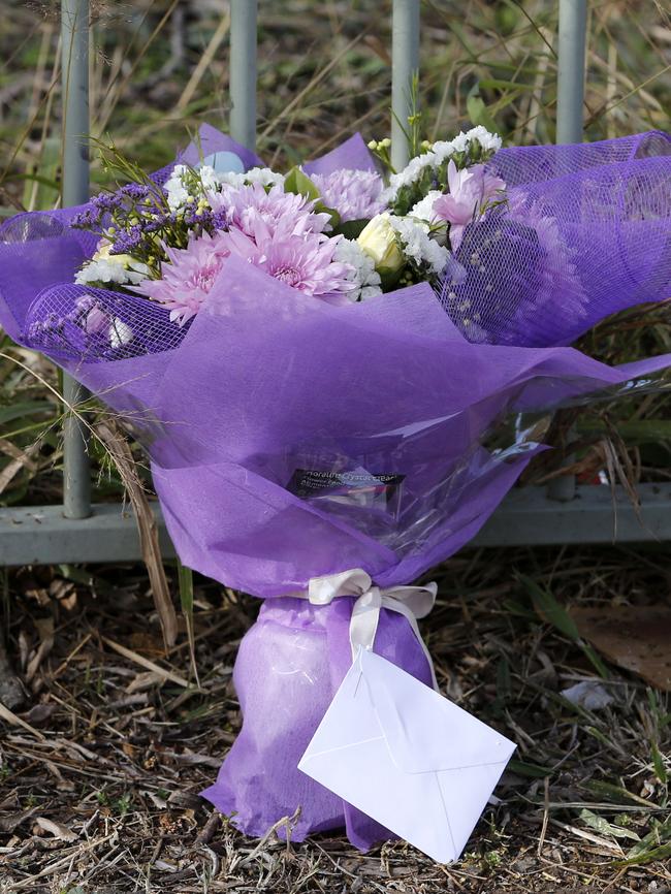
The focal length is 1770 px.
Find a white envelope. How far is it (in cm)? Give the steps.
Location: (406, 757)
Endpoints: (336, 697), (478, 817)
Size in the image = sqrt((478 - 336)^2 + (817 - 697)^2) = 186 px
True size: about 15.1 cm
Distance from the camera = focal length * true size / size in the image = 1770 * 15.1 / 186 = 143.7 cm
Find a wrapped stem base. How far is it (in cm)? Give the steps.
Location: (293, 713)
Endpoints: (264, 833), (332, 602)
Size in the image = sqrt((332 - 264)^2 + (833 - 602)^2) = 241 px
True size: about 20.5 cm
Distance from the camera = focal length * true size / size in the image = 1770 * 20.5 / 241 = 150.6 cm
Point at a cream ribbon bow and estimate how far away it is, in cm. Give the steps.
Location: (373, 605)
Endpoints: (308, 584), (424, 616)
Size in the image = sqrt((424 - 308)^2 + (616 - 584)^2) = 120 px
True size: about 10.1 cm
Distance from the camera = focal length * true size / size in the image = 1770 * 10.1 / 120 = 149.0 cm
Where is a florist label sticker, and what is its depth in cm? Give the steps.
Location: (345, 485)
Endpoints: (289, 483), (398, 486)
Size in the image = sqrt((398 - 289)^2 + (486 - 483)^2) = 109 px
True size: about 8.9 cm
Distance from the camera = focal length * true size / size in the image = 1770 * 8.9 / 109 = 144.5 cm
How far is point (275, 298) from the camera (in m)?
1.30
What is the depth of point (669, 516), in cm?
180.1
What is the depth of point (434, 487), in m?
1.47
